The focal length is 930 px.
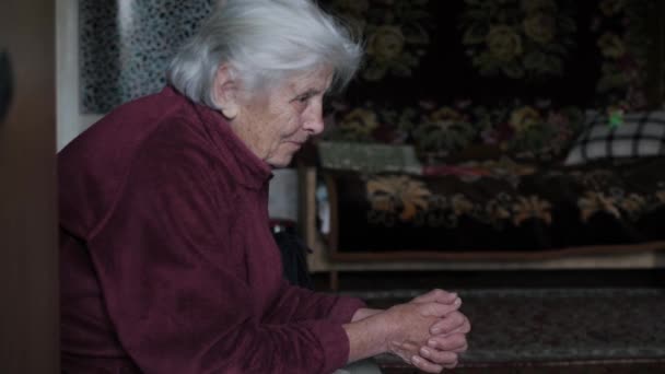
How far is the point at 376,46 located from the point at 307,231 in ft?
6.99

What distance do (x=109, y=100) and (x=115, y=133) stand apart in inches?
98.4

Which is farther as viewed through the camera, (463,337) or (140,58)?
(140,58)

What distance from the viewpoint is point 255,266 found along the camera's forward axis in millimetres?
1240

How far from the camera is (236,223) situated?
119 cm

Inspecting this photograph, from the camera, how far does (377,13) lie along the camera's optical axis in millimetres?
6191

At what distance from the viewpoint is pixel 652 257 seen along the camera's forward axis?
448 cm

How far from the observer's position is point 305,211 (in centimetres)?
449

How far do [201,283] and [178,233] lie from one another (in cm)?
6

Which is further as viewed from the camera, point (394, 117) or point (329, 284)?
point (394, 117)

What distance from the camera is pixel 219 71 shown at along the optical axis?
126 centimetres

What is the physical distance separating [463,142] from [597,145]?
1020mm

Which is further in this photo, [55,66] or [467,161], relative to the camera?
[467,161]

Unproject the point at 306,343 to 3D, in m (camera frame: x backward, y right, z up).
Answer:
(-1.20, -0.03, -0.20)

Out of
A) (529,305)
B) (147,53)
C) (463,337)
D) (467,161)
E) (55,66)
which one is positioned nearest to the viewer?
(55,66)

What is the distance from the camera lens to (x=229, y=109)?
129cm

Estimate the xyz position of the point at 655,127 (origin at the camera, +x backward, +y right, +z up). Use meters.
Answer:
(-5.29, 1.83, 0.34)

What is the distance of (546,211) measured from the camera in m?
4.37

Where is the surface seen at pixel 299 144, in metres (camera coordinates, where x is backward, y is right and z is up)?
(-1.41, -0.05, 0.06)

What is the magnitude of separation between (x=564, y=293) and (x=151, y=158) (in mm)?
3502

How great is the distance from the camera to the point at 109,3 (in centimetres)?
355

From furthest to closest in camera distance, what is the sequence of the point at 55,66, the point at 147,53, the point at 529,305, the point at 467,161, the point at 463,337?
the point at 467,161
the point at 529,305
the point at 147,53
the point at 463,337
the point at 55,66

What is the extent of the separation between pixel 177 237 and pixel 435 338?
472 millimetres
